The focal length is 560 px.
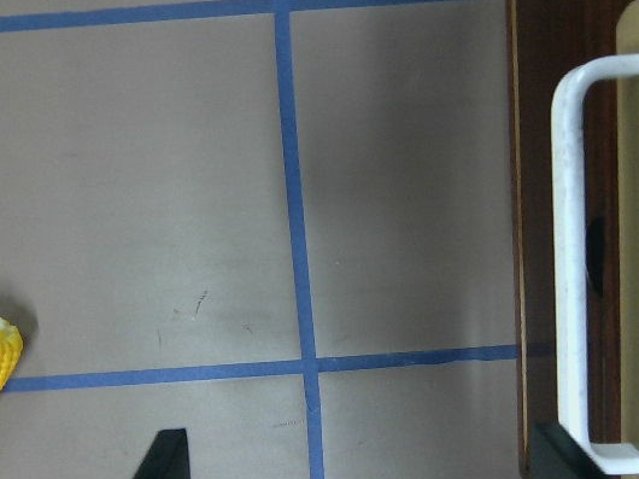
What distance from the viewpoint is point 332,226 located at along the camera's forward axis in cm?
37.0

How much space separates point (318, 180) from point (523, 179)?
0.129 meters

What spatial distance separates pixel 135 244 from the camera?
0.370m

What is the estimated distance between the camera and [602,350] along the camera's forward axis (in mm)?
256

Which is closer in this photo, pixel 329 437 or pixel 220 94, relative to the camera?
pixel 220 94

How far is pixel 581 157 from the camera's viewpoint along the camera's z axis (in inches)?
8.37

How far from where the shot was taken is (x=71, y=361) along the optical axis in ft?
1.243

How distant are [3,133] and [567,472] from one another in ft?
1.217

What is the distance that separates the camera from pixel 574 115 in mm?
210

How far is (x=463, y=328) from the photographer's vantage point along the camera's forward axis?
38.1 centimetres

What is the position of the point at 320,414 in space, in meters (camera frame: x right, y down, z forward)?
(0.000, 0.121, 0.387)

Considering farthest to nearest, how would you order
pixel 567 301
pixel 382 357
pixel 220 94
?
pixel 382 357 → pixel 220 94 → pixel 567 301

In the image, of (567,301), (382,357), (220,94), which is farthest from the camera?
(382,357)

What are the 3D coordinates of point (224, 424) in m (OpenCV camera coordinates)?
(-0.065, 0.128, 0.386)

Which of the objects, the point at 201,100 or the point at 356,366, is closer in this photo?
the point at 201,100

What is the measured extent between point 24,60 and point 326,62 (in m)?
0.193

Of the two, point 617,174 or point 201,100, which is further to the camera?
point 201,100

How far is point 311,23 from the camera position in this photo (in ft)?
1.162

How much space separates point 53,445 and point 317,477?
0.185m

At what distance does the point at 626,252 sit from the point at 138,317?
0.292 metres

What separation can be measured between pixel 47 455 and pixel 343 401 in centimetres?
20.9

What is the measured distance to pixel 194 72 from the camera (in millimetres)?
357

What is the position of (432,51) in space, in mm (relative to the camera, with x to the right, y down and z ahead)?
(72, -120, 358)
